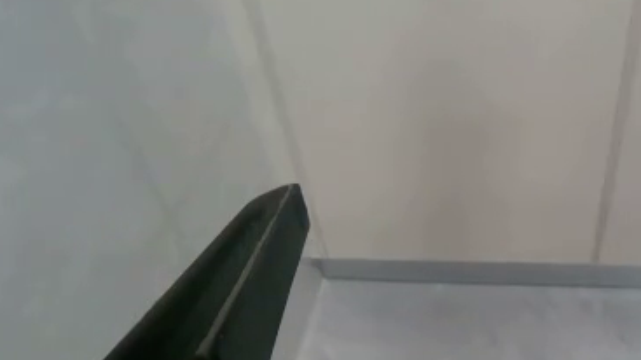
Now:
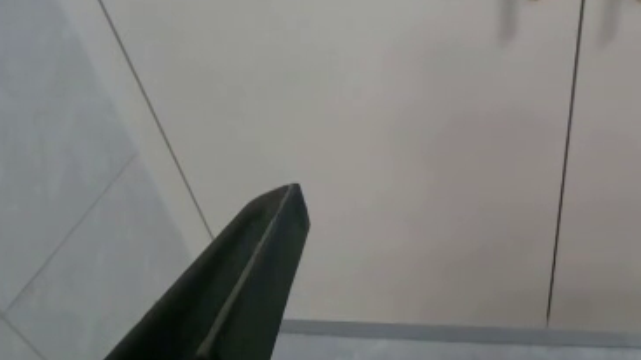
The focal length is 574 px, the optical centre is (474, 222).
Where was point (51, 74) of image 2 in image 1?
[195, 18]
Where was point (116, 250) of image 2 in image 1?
[232, 180]
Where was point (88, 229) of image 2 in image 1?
[215, 157]
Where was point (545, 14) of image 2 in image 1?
out of view
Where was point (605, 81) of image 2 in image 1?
out of view
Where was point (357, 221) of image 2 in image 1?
[434, 159]
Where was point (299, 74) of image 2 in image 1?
[400, 19]
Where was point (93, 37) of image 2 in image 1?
out of view
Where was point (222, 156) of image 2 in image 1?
[323, 98]
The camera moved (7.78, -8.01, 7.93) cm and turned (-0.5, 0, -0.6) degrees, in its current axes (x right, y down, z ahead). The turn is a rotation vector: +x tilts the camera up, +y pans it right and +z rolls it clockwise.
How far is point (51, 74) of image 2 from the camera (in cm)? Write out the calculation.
Match in image 1: (195, 18)
Lens distortion: small
Without the rotation = (195, 18) rotated by (0.5, 0, 0.6) degrees = (196, 9)
Parallax in x = 196 − 51 = 145 px
Pixels from centre = 196 − 474 = -278 px
Depth = (focal length × move right − pixels from centre × move ahead) ÷ parallax = (574 × 7.78 − (-278) × 7.93) ÷ 145 = (4465.72 − (-2204.54)) ÷ 145 = 6670.26 ÷ 145 = 46.0 cm
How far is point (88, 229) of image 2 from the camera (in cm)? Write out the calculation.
Match in image 1: (215, 157)
Lens distortion: small
Without the rotation = (215, 157) rotated by (0.5, 0, 0.6) degrees = (215, 149)
Parallax in x = 215 − 88 = 127 px
Pixels from centre = 215 − 474 = -259 px
Depth = (focal length × move right − pixels from centre × move ahead) ÷ parallax = (574 × 7.78 − (-259) × 7.93) ÷ 127 = (4465.72 − (-2053.87)) ÷ 127 = 6519.59 ÷ 127 = 51.3 cm
